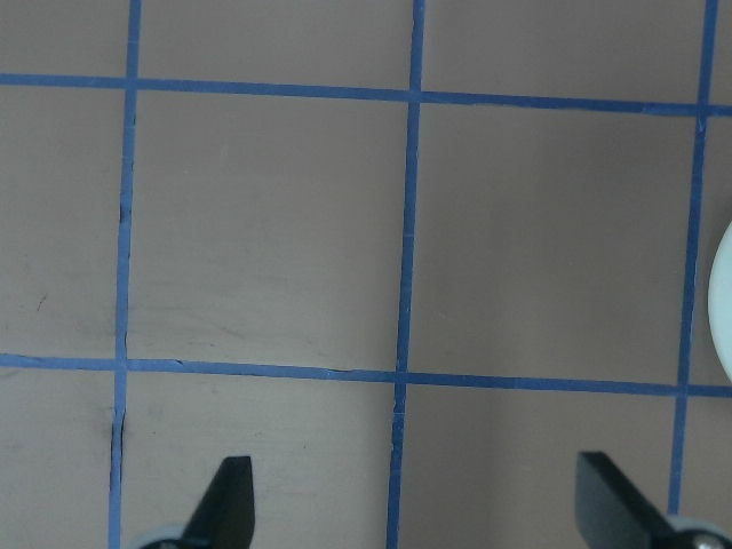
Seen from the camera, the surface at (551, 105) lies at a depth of 446 millimeters.
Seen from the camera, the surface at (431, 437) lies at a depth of 455 millimeters.
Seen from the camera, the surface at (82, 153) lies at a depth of 450 millimeters.
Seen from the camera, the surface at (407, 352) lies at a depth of 453 millimeters.
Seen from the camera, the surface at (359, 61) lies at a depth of 447 millimeters.
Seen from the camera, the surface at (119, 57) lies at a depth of 448 millimeters.
